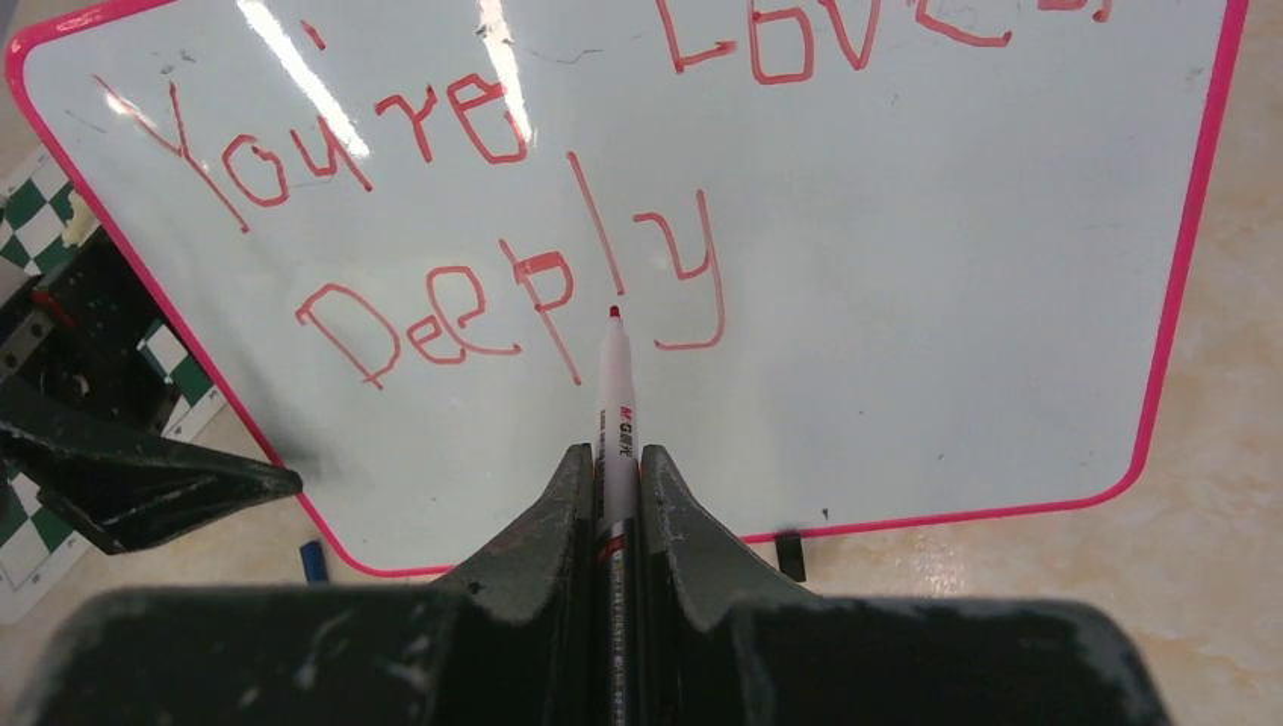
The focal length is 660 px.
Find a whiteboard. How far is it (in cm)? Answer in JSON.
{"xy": [911, 170], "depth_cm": 23.0}
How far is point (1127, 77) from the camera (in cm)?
20.8
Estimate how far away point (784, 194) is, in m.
0.238
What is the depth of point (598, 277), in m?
0.263
